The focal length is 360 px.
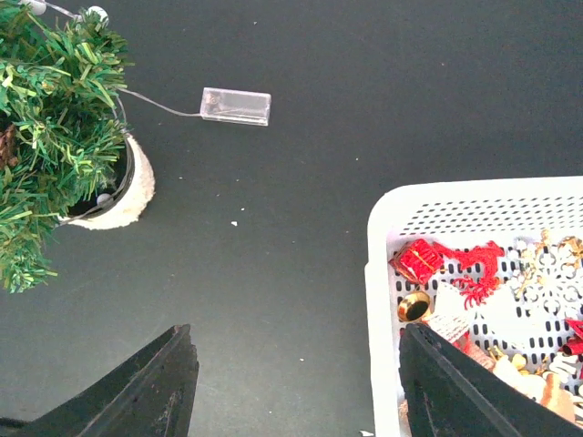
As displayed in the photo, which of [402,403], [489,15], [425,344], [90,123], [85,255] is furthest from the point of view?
[489,15]

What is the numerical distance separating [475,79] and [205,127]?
1.045 ft

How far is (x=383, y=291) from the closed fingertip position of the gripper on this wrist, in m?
0.195

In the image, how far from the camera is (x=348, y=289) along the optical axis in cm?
37.8

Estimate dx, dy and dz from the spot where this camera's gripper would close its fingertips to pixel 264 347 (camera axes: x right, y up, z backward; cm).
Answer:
(-2.7, -9.9, -27.4)

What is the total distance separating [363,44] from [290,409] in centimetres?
41.5

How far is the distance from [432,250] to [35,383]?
0.425m

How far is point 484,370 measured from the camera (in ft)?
0.214

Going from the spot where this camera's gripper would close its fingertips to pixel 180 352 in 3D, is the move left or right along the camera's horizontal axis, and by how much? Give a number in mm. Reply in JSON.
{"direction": "left", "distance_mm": 28}

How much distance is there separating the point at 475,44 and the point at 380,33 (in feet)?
0.375

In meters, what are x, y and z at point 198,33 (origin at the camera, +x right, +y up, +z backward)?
(-0.108, 0.224, -0.425)

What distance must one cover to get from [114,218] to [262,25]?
0.926 ft

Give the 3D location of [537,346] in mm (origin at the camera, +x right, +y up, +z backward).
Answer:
(256, -130, -360)

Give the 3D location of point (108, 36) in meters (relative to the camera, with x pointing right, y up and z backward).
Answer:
(-0.124, 0.127, -0.244)

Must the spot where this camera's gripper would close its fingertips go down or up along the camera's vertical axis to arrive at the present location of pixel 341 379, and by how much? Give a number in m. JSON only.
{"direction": "down", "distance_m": 0.130}

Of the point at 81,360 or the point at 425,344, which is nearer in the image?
the point at 425,344

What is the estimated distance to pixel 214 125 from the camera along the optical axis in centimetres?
40.7

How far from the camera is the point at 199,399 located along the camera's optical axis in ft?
1.187

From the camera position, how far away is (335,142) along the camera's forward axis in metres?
0.403

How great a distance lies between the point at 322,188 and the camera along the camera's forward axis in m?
0.395

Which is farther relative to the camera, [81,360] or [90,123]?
[81,360]

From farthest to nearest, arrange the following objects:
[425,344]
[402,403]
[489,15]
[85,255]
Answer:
[489,15] > [85,255] > [402,403] > [425,344]

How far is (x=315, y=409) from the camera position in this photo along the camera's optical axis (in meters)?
0.360

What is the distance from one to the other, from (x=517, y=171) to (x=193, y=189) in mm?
363

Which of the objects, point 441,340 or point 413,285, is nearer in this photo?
point 441,340

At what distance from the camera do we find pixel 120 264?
15.09 inches

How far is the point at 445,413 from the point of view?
0.068m
